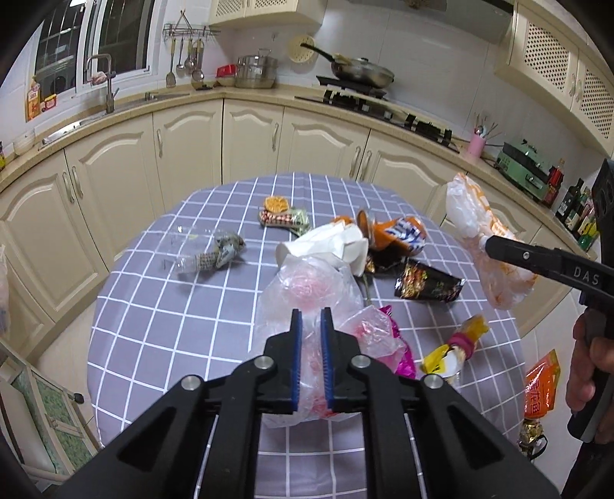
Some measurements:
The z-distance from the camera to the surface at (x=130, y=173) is 76.7cm.
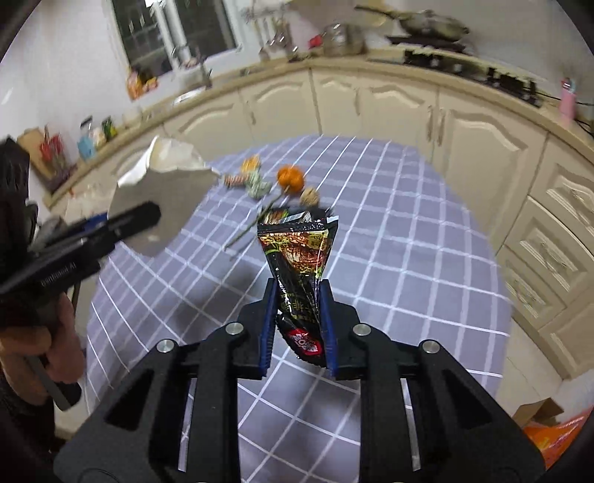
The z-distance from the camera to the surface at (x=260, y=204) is 30.9cm.
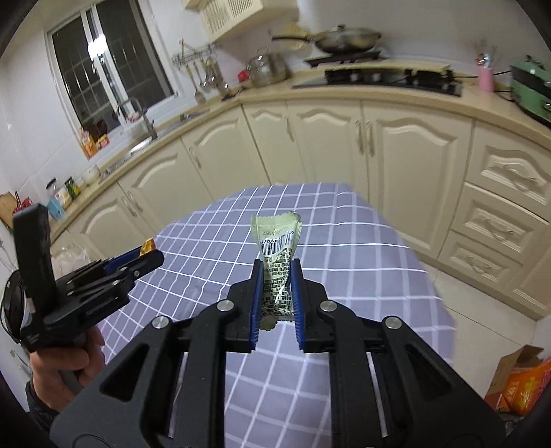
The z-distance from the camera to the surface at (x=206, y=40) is 128.7cm.
